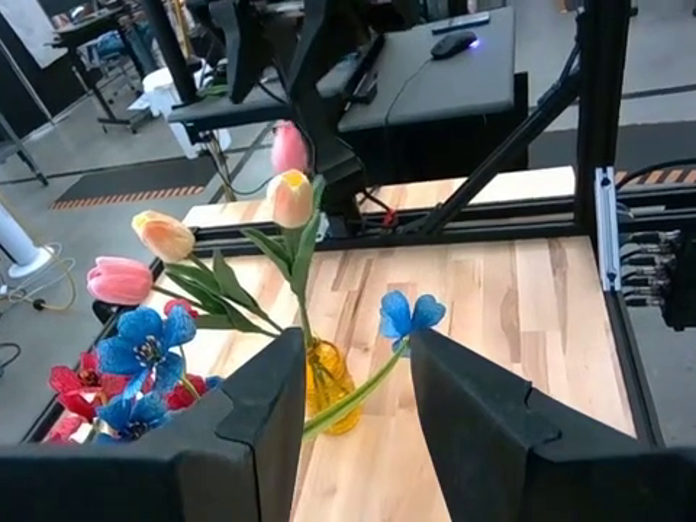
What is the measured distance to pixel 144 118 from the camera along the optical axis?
473.4 centimetres

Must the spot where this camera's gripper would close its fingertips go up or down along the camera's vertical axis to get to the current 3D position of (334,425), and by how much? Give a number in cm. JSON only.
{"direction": "down", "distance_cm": 16.6}

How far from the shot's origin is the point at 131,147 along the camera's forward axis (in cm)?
421.1

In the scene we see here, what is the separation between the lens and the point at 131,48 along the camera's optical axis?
14.760 ft

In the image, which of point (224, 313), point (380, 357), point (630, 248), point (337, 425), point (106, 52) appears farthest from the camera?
point (106, 52)

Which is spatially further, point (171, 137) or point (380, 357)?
point (171, 137)

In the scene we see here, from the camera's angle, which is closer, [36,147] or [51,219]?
[51,219]

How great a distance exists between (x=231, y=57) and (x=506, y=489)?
0.367 m

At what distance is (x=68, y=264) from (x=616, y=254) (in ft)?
10.233

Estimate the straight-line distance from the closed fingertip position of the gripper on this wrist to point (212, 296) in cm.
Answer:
31.3

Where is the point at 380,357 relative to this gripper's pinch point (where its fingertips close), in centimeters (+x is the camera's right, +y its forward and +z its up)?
(3.8, 49.5, -10.3)

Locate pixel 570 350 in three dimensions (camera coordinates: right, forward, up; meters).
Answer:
(0.252, 0.549, -0.102)

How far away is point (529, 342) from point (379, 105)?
0.662 metres

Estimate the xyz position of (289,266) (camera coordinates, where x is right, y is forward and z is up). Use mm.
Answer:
(-50, 390, -4)

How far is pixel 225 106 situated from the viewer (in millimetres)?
1092

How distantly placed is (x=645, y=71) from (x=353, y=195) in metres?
2.648

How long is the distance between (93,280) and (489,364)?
0.323 m

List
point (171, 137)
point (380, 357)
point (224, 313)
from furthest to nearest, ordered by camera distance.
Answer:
point (171, 137) → point (380, 357) → point (224, 313)

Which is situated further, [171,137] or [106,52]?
[106,52]

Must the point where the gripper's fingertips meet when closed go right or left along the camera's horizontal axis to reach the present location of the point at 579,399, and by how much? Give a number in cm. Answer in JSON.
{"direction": "right", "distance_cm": 23.7}

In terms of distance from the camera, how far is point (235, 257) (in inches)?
33.71

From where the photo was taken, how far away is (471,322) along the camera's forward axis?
614 millimetres

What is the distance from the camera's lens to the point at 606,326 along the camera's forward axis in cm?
56.2

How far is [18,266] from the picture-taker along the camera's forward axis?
295.7 centimetres

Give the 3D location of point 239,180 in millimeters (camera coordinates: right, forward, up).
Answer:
(-732, 3129, 542)

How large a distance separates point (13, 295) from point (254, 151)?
1.829 metres

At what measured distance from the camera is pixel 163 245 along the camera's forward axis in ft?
1.075
